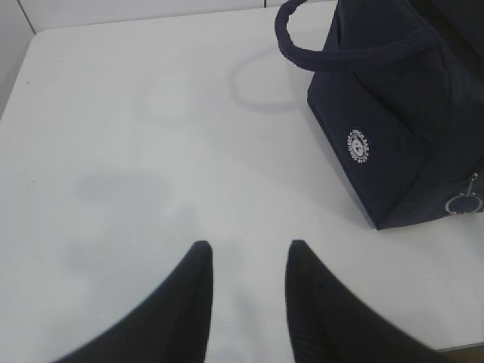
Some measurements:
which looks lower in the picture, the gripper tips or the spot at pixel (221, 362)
In the picture, the spot at pixel (221, 362) appears lower than the gripper tips.
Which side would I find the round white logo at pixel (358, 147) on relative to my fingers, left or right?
Looks like right.
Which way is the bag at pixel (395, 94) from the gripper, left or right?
Hmm, right.
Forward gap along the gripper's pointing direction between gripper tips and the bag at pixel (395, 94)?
22.7 cm forward.
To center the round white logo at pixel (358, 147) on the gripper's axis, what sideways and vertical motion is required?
Move 12.1 cm right and 4.9 cm down.
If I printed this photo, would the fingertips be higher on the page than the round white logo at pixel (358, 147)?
No.
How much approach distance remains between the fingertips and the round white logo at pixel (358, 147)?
Approximately 28.1 cm.
